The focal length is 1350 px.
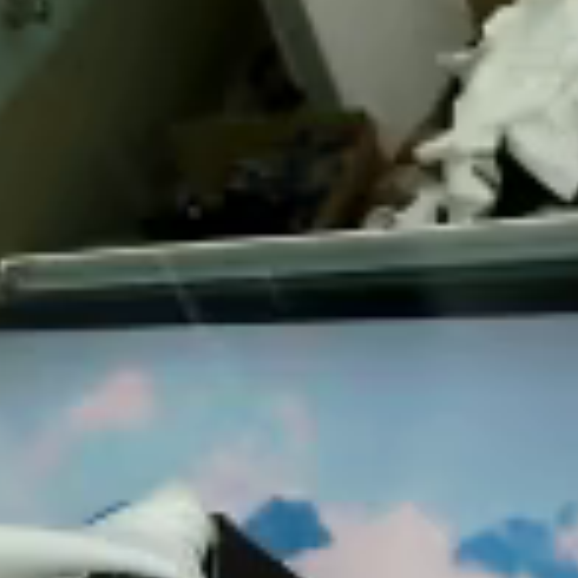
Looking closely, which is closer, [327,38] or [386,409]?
[386,409]

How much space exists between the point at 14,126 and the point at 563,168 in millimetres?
948

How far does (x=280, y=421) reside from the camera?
1.041 m

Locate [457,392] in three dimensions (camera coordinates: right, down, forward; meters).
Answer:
(0.122, 0.076, 0.998)

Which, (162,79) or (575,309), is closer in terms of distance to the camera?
(575,309)

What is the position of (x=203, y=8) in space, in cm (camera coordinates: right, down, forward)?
(-14.5, -47.0, 230.5)

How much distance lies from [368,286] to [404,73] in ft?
2.450

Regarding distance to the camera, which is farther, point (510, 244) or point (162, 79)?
point (162, 79)

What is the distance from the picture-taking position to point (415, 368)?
3.395ft

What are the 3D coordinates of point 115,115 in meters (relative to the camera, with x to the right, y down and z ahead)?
(-0.266, -0.266, 2.073)

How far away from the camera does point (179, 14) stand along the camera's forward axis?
2.239 m

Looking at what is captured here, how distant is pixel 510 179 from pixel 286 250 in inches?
8.02

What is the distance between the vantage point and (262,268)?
117.4 centimetres

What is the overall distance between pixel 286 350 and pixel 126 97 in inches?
42.56

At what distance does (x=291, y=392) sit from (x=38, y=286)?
37.0 centimetres

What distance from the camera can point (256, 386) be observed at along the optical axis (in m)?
1.085

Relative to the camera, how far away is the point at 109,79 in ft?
6.753

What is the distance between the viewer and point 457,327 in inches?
41.47

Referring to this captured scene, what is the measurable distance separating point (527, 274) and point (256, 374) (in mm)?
227

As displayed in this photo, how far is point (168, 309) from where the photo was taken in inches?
47.83

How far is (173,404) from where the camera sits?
110.3 cm
